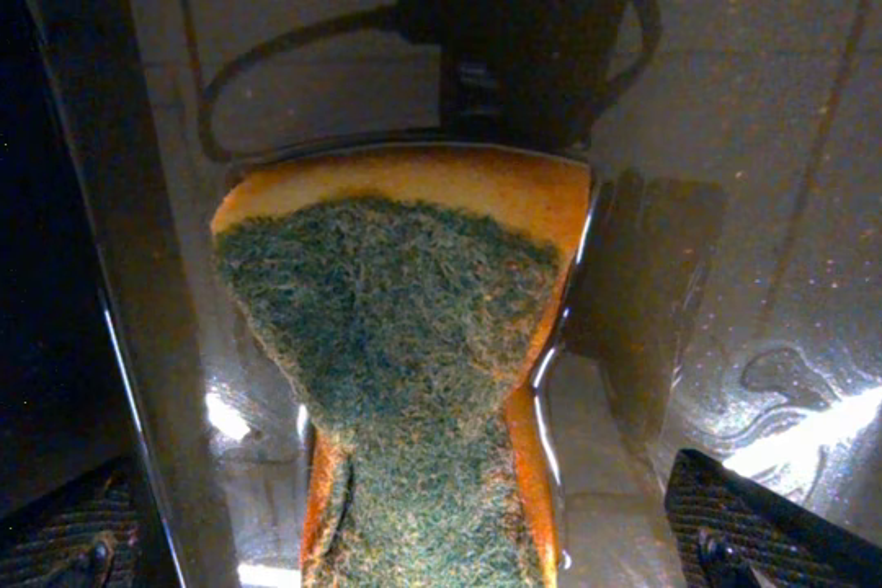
To point right at the sponge near 409,360, I need to shift 0.0 in right and 1.0 in up.
